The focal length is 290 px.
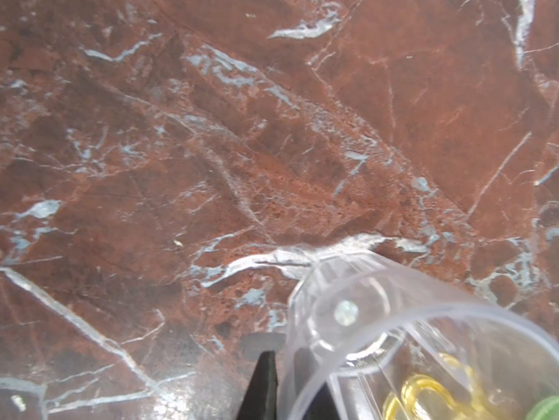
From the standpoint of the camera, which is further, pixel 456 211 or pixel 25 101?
pixel 456 211

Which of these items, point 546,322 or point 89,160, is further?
point 546,322

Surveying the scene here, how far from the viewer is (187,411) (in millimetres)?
160

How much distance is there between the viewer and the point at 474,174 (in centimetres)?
16.1

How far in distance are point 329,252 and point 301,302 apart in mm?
29

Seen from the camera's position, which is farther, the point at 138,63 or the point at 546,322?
the point at 546,322

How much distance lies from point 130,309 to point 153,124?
0.087m

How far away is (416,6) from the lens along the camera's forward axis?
15.0cm

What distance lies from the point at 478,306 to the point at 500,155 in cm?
8.2

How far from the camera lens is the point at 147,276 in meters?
0.152

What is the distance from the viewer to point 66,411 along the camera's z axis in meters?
0.155

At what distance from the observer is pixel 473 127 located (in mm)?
159

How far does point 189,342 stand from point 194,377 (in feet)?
0.060

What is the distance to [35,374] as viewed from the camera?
0.497 feet

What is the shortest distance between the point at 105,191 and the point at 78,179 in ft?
0.042

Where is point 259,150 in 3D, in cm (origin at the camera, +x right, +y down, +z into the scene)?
(-1.0, -2.9, 15.0)

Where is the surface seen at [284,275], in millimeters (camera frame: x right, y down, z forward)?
(3, 32, 157)

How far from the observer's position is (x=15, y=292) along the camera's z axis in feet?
0.483

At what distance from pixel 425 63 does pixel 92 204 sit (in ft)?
0.604

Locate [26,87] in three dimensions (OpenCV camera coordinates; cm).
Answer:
(-11.6, -5.3, 13.9)

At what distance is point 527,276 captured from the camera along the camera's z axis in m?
0.170
